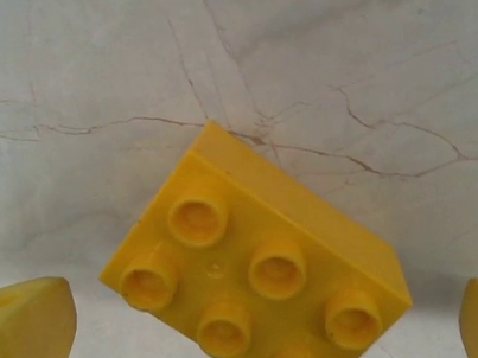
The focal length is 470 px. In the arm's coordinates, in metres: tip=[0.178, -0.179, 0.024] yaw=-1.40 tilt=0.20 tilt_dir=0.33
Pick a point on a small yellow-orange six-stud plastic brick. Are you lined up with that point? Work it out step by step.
Small yellow-orange six-stud plastic brick: pixel (282, 287)
Going straight down, the gripper lands at: (267, 304)
Error right in the picture ≈ 0.003 m
Error up in the picture ≈ 0.013 m
Picture right, in the arm's axes = (cos(yaw), sin(yaw)) = (cos(-1.40), sin(-1.40)) = (0.170, -0.985)
Picture up, in the arm's axes = (-sin(yaw), cos(yaw)) = (0.985, 0.170)
Move = error right × picture right + error up × picture up = 0.003 × (0.170, -0.985) + 0.013 × (0.985, 0.170) = (0.013, -0.001) m
Target = tip + move = (0.178, -0.179) + (0.013, -0.001) = (0.191, -0.180) m
Distance to move = √(0.013² + (-0.001)²) = 0.013 m
Lined up (within 0.02 m)? 0.013 < 0.02, so yes
